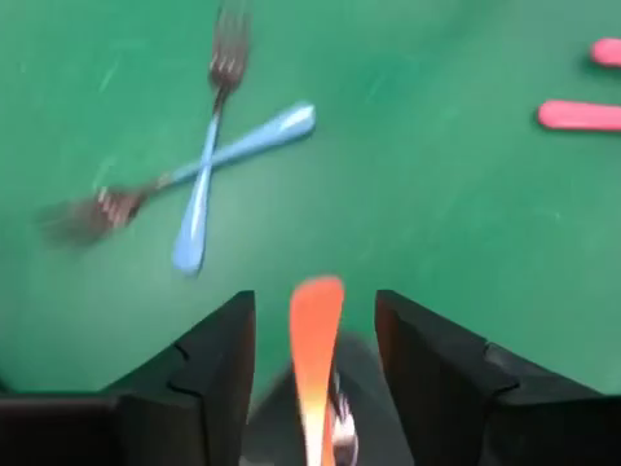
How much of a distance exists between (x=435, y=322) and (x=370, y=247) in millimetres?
177

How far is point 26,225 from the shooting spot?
0.760 feet

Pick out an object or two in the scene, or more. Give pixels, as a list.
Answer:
- orange-handled fork (316, 339)

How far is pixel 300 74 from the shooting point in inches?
11.28

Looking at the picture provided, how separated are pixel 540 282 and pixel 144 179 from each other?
25.8cm

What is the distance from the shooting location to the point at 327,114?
282 mm

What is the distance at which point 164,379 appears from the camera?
60 millimetres

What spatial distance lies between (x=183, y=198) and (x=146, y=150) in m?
0.039

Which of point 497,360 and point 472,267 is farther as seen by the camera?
point 472,267

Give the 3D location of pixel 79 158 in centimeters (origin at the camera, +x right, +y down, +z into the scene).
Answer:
(-14.2, -4.6, 24.7)

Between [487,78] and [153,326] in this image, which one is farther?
[487,78]

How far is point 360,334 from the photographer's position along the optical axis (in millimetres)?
250

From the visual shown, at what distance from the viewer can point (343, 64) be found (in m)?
0.294

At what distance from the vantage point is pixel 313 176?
0.269 meters

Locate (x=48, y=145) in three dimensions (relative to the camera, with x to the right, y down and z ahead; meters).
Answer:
(-0.162, -0.054, 0.245)

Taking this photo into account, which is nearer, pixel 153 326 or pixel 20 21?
pixel 153 326

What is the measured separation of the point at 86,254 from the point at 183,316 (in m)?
0.067

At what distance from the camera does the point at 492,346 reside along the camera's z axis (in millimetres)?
77
